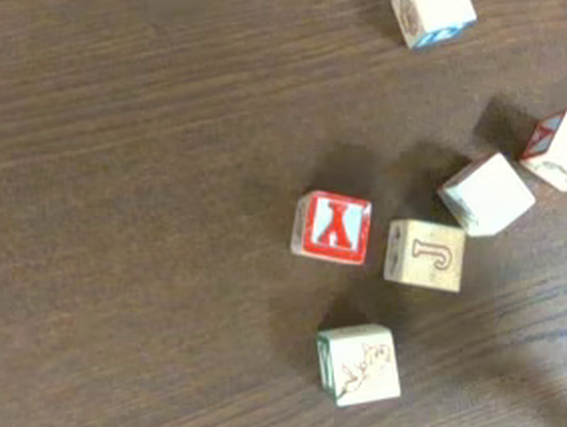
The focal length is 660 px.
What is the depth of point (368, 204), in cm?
31.7
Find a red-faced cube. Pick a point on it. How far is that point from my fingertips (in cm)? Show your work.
Where the fingertips would meet: pixel (266, 359), depth: about 9.5 cm
Red-faced cube: pixel (334, 216), depth: about 31.3 cm
Forward = object depth - fingertip depth = 31.3 - 9.5 = 21.8 cm
Right of the fingertips: about 3.1 cm
Down from the fingertips: about 0.8 cm
Total distance = sqrt(forward^2 + right^2 + down^2) = sqrt(21.8^2 + 3.1^2 + 0.8^2) = 22.0 cm
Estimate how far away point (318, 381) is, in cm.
32.7
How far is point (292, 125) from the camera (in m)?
0.352
